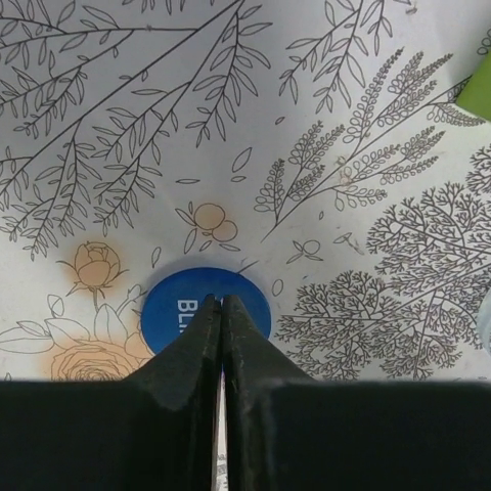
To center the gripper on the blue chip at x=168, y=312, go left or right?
left
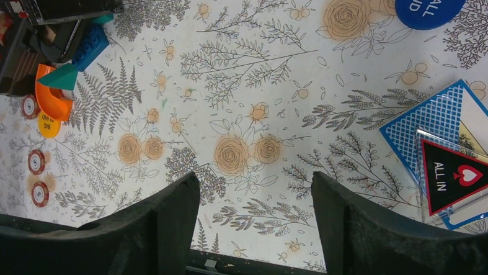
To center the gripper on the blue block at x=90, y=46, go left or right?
left
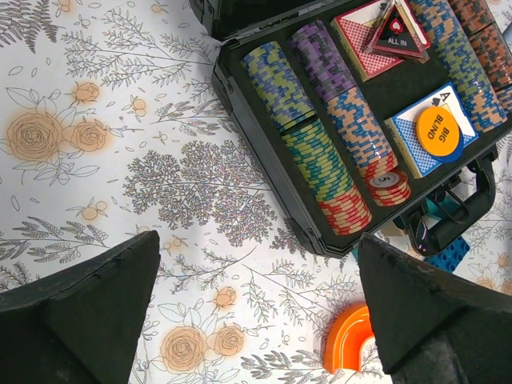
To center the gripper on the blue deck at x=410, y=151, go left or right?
right
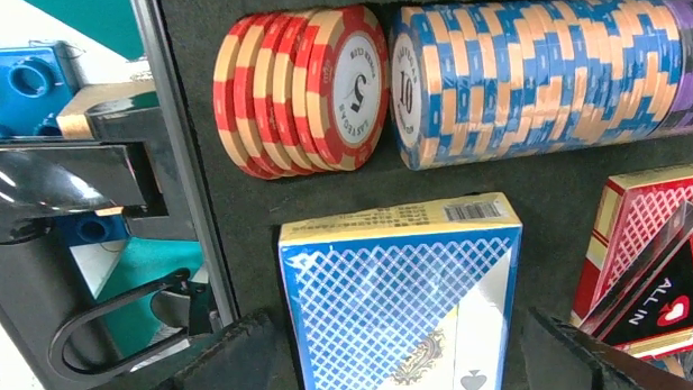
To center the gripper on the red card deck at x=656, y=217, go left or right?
right
